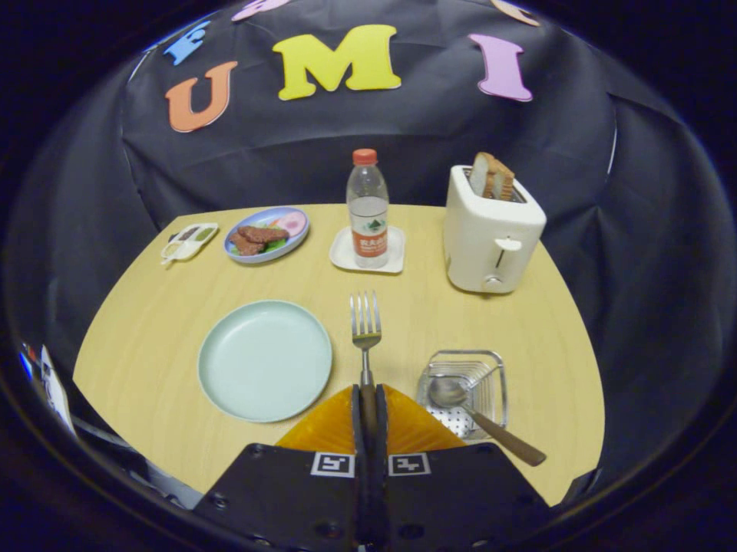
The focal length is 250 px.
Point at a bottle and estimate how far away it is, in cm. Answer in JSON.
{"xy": [366, 182], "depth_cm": 32.0}
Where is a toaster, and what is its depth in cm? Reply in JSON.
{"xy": [492, 227], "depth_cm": 29.3}
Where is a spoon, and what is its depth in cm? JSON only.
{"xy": [447, 395], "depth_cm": 25.8}
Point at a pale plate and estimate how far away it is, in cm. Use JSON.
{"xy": [263, 357], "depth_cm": 32.0}
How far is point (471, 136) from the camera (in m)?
0.533
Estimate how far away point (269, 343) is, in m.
0.338
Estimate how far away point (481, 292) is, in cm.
40.3
